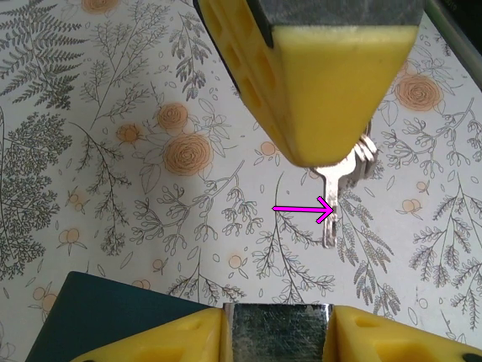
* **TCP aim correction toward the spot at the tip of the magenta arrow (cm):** 1.5 right, 2.8 up
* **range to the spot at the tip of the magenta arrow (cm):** 9.5
